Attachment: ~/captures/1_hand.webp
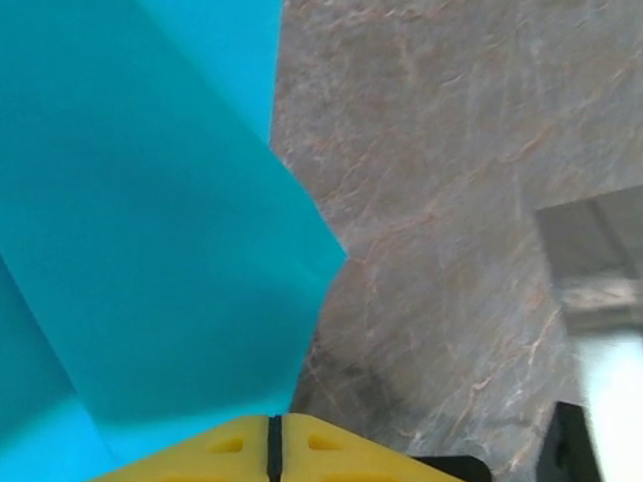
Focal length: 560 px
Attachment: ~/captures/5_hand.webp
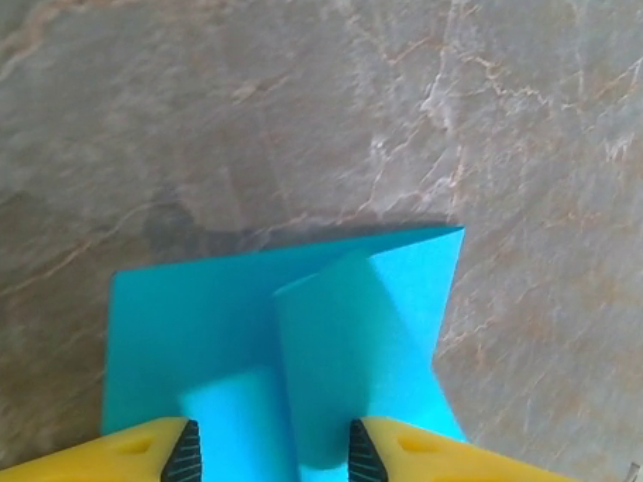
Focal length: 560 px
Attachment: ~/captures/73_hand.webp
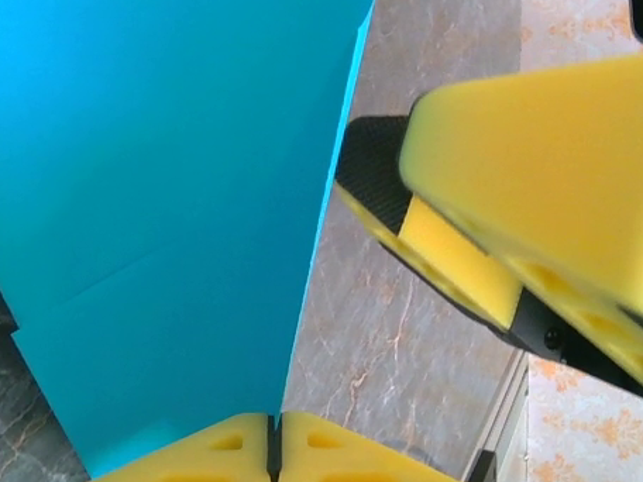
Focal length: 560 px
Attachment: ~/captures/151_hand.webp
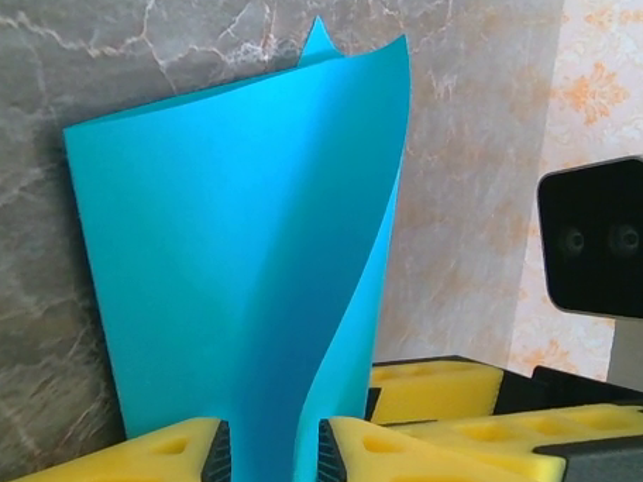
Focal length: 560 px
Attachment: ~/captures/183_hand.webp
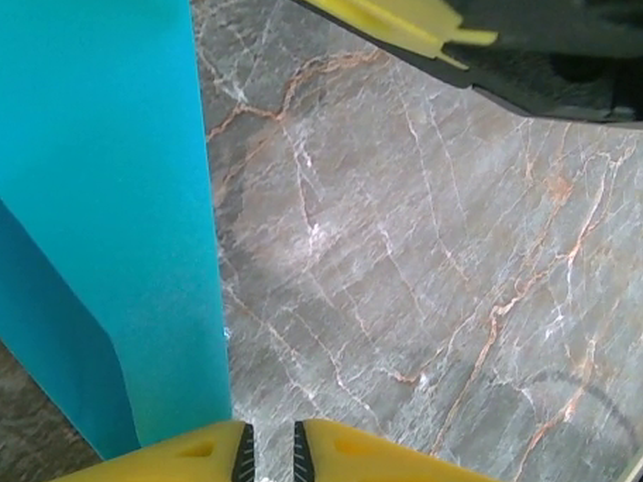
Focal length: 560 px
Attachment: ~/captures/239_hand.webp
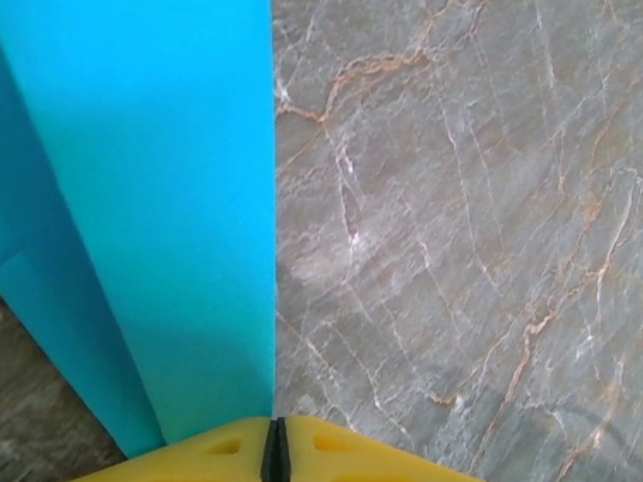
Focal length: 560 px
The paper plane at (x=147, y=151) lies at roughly 0.07 meters from the camera.
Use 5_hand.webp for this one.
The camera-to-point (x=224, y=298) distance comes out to 0.09 meters.
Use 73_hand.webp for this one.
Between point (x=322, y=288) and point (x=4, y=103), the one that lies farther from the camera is point (x=322, y=288).
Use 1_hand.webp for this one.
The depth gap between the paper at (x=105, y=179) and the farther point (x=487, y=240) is 0.10 meters.
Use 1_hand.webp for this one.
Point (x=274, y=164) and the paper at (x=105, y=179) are 0.04 meters apart.
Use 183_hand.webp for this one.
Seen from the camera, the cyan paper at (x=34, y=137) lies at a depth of 0.07 meters.
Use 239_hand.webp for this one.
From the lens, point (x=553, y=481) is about 0.19 meters away.
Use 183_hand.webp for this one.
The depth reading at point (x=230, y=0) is 0.09 meters.
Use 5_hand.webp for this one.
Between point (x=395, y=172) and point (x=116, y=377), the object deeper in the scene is point (x=395, y=172).
